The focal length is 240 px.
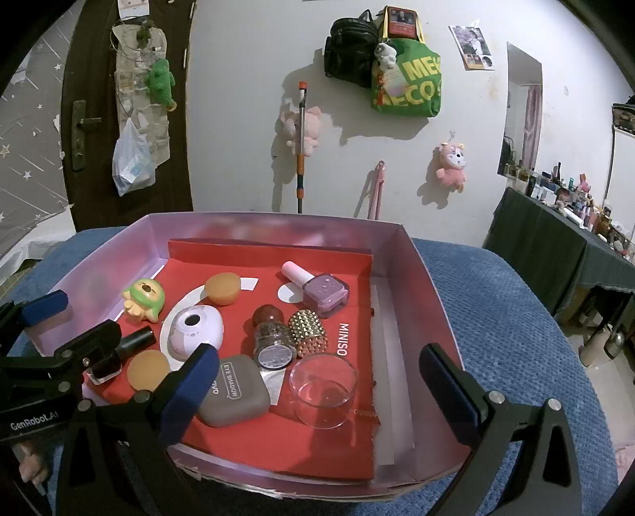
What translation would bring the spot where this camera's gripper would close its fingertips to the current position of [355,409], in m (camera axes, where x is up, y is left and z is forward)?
(-0.052, -0.024, 0.013)

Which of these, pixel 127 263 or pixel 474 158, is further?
pixel 474 158

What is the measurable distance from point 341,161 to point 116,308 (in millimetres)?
1140

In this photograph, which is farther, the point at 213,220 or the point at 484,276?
the point at 484,276

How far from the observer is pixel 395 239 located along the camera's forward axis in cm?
24.0

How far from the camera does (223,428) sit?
12.5cm

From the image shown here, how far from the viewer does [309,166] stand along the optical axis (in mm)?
1140

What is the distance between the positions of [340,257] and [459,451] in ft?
0.691

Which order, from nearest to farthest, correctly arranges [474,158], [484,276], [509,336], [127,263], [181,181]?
[509,336] → [127,263] → [484,276] → [474,158] → [181,181]

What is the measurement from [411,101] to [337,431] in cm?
112.5

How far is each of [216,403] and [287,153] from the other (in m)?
1.210

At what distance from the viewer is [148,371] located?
0.134 metres

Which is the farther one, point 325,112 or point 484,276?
point 325,112

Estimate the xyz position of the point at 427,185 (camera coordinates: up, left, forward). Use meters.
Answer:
(0.468, -0.572, 1.120)

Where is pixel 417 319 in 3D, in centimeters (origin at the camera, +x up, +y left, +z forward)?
(-3.2, -7.2, 16.4)

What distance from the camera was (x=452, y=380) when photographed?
0.075 m

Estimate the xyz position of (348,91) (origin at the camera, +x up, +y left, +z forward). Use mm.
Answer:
(865, -144, 901)

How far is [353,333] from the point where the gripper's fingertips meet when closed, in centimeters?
7.7

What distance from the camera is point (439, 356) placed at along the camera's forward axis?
3.50 inches

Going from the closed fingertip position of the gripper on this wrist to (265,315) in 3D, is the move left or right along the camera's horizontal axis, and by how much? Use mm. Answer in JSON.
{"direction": "left", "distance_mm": 42}

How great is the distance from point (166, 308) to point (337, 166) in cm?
111.0

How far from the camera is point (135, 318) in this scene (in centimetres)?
17.8

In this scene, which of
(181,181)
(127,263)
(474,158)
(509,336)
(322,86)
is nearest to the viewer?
(509,336)

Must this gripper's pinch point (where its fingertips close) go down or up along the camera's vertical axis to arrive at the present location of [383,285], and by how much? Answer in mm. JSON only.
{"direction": "up", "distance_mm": 26}

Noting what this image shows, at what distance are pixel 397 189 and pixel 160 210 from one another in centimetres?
123.0

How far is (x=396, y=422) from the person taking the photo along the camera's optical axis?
0.442 feet

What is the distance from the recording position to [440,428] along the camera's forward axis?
0.323ft
